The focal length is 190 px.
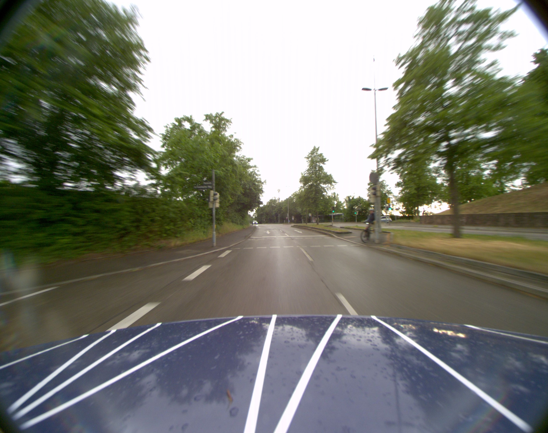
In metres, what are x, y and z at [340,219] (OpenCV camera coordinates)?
(20.58, 0.41, 60.39)

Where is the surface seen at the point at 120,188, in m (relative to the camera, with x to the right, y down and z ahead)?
(-6.13, -1.19, 7.65)

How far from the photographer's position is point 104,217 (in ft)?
25.4

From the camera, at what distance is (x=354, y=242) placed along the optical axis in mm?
12185

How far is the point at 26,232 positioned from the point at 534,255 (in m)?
15.9

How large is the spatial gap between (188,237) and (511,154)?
44.8 feet

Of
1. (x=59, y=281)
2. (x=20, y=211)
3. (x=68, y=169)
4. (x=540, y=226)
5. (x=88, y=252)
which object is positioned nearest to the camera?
(x=59, y=281)

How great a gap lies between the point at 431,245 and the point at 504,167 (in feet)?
11.1

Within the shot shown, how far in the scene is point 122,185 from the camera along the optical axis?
27.0 feet

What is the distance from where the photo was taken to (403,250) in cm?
772

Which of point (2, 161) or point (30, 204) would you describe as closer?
point (30, 204)

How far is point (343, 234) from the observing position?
15.0 m

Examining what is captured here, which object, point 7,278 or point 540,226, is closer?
point 7,278

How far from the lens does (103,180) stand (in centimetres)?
851

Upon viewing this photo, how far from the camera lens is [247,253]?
9.32 m

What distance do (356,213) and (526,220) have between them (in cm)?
3909

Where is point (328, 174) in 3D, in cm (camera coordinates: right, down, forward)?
(746, -616, 2671)

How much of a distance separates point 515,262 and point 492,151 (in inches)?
204

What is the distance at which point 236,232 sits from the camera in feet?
66.1

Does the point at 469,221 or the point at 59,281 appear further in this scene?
the point at 469,221

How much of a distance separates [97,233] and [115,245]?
0.79m

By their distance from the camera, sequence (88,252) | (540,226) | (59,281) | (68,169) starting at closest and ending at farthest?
(59,281) < (88,252) < (68,169) < (540,226)

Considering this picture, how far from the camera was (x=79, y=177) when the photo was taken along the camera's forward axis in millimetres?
7044
